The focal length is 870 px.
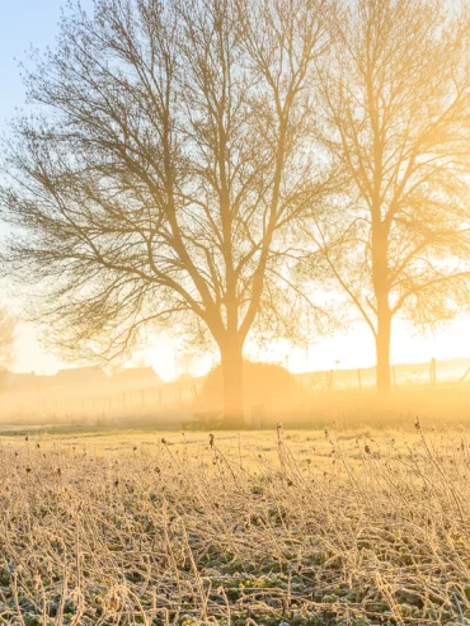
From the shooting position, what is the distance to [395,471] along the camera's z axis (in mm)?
7658

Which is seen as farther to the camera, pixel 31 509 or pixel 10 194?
pixel 10 194

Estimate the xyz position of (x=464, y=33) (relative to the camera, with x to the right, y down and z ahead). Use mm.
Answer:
(6026, -7336, 23277)

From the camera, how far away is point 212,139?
73.8ft

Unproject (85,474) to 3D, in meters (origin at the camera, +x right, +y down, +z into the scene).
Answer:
(-1.57, 1.70, 9.11)

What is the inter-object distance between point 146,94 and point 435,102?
7.70 meters

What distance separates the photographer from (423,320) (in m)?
24.2

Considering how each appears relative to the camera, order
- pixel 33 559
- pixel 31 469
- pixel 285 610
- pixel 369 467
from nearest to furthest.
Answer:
pixel 285 610 → pixel 33 559 → pixel 369 467 → pixel 31 469

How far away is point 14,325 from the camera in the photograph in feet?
189

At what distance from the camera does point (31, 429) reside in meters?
26.5

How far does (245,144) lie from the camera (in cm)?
2266

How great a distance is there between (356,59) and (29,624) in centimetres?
2139

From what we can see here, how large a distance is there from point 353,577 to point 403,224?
19.8 m

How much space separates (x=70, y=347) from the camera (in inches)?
897

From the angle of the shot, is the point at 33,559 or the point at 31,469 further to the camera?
the point at 31,469

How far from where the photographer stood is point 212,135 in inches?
885

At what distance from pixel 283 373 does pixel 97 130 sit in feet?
54.3

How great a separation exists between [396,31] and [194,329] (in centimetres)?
955

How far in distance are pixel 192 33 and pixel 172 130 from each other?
7.97 ft

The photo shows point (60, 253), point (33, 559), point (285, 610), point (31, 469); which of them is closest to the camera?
point (285, 610)

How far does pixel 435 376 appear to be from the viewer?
3452 centimetres

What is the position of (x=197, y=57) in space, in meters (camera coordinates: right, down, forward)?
(-0.95, -6.44, 22.30)

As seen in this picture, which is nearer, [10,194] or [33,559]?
[33,559]
